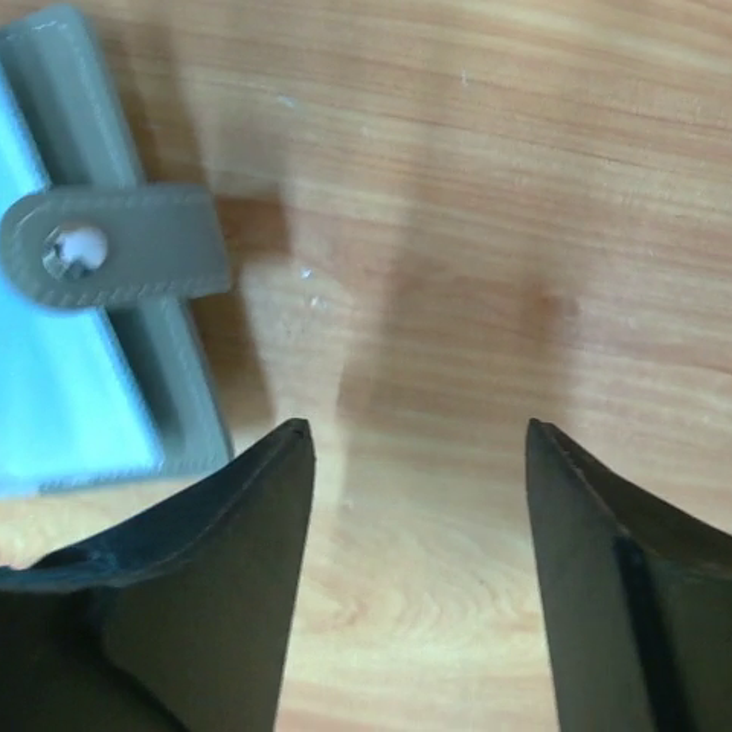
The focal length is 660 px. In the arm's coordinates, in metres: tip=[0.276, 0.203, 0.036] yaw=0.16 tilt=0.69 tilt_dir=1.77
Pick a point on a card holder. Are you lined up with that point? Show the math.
Card holder: at (144, 224)
Going straight down, the gripper lands at: (399, 416)
Error right in the image ≈ -0.050 m
Error up in the image ≈ 0.049 m
Image right, in the arm's axes = (cos(yaw), sin(yaw)) = (cos(0.16), sin(0.16)) = (0.987, 0.159)
Image up, in the arm's axes = (-sin(yaw), cos(yaw)) = (-0.159, 0.987)
Move = error right · image right + error up · image up = -0.050 · (0.987, 0.159) + 0.049 · (-0.159, 0.987) = (-0.057, 0.040) m
Goal = tip + move = (0.276, 0.203) + (-0.057, 0.040) = (0.219, 0.243) m
Length of the move = √((-0.057)² + 0.040²) = 0.070 m
Lined up (within 0.02 m)? 0.070 ≥ 0.02, so no
